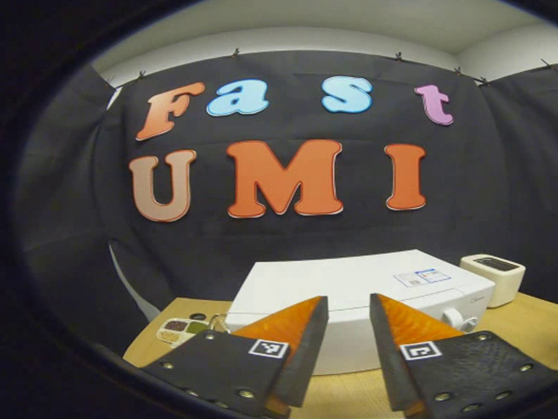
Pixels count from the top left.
### What's the camera depth reading for the surface at x=478, y=63? Round it.
about 81 cm

### What's the camera depth reading for the surface at x=191, y=196? Round it.
about 78 cm

### What's the camera depth reading for the surface at x=291, y=201? Round it.
about 76 cm

### What's the camera depth reading for the surface at x=384, y=146? Round it.
about 72 cm

### What's the camera depth reading for the surface at x=492, y=306? Round it.
about 38 cm

### What's the camera depth reading for the surface at x=435, y=58? Round it.
about 95 cm

